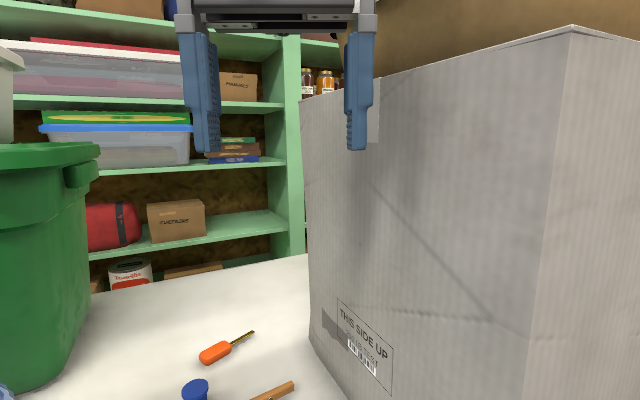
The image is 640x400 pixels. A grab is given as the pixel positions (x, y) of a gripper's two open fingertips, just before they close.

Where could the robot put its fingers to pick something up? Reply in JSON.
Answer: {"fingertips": [[195, 365], [248, 343]]}

